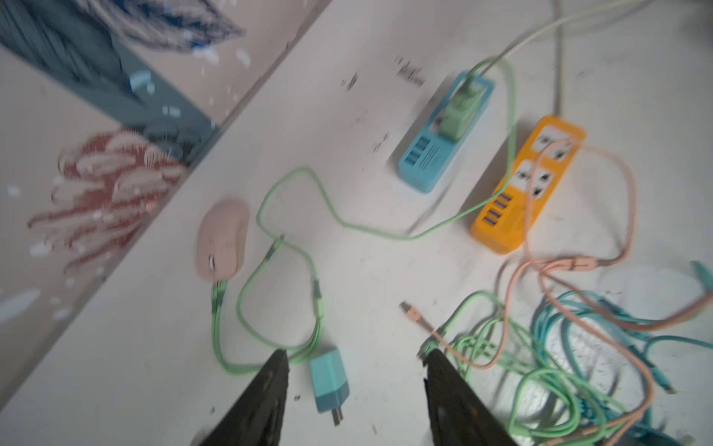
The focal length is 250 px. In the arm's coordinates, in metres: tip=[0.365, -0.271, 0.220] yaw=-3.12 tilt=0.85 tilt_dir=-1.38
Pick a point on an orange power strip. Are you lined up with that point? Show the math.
Orange power strip: at (496, 229)
Where the gripper would land if lowered vertically: (389, 333)
Offset right in the picture ~ 0.120 m
Offset up in the picture ~ 0.096 m
Picture right, in the arm's axes = (cos(yaw), sin(yaw)) = (cos(-3.12), sin(-3.12)) = (-1.000, -0.022)
Picture up, in the arm's axes = (-sin(yaw), cos(yaw)) = (0.022, -1.000)
Move = offset right * picture right + offset up * picture up = 0.120 * (-1.000, -0.022) + 0.096 * (0.022, -1.000) = (-0.118, -0.099) m
Goal = tip + move = (0.365, -0.271) + (-0.118, -0.099) = (0.247, -0.370) m
Length of the move = sqrt((-0.118)**2 + (-0.099)**2) = 0.154 m
Lined up (within 0.02 m)? 0.154 >= 0.02, so no
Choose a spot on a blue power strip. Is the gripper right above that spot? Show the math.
Blue power strip: at (429, 154)
Where the gripper would land if lowered vertically: (389, 333)
Offset right in the picture ~ 0.060 m
Offset up in the picture ~ 0.191 m
Picture right, in the arm's axes = (cos(yaw), sin(yaw)) = (cos(-3.12), sin(-3.12)) = (-1.000, -0.022)
Picture up, in the arm's axes = (-sin(yaw), cos(yaw)) = (0.022, -1.000)
Move = offset right * picture right + offset up * picture up = 0.060 * (-1.000, -0.022) + 0.191 * (0.022, -1.000) = (-0.056, -0.192) m
Goal = tip + move = (0.365, -0.271) + (-0.056, -0.192) = (0.309, -0.463) m
Length of the move = sqrt((-0.056)**2 + (-0.192)**2) = 0.200 m
Lined up (within 0.02 m)? 0.200 >= 0.02, so no
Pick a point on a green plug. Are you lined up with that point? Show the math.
Green plug: at (459, 113)
Where the gripper would land if lowered vertically: (389, 333)
Offset right in the picture ~ 0.088 m
Offset up in the picture ~ 0.204 m
Picture right, in the arm's axes = (cos(yaw), sin(yaw)) = (cos(-3.12), sin(-3.12)) = (-1.000, -0.022)
Picture up, in the arm's axes = (-sin(yaw), cos(yaw)) = (0.022, -1.000)
Move = offset right * picture right + offset up * picture up = 0.088 * (-1.000, -0.022) + 0.204 * (0.022, -1.000) = (-0.084, -0.206) m
Goal = tip + move = (0.365, -0.271) + (-0.084, -0.206) = (0.281, -0.477) m
Length of the move = sqrt((-0.084)**2 + (-0.206)**2) = 0.222 m
Lined up (within 0.02 m)? 0.222 >= 0.02, so no
